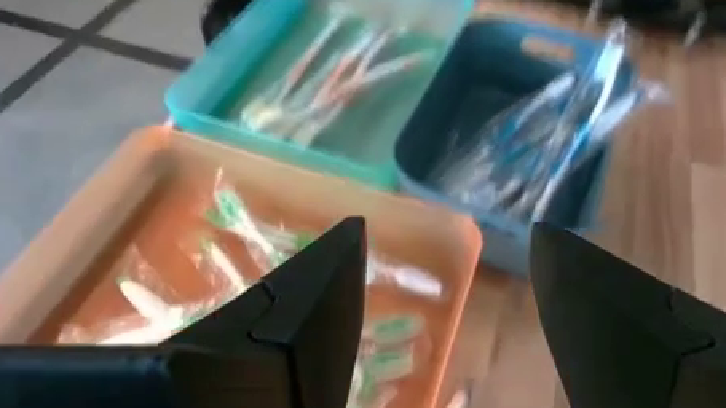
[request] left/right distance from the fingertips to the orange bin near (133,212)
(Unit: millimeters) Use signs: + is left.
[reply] 210
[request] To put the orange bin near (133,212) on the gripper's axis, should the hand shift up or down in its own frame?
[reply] down
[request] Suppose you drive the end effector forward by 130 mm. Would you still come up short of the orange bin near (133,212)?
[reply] Yes
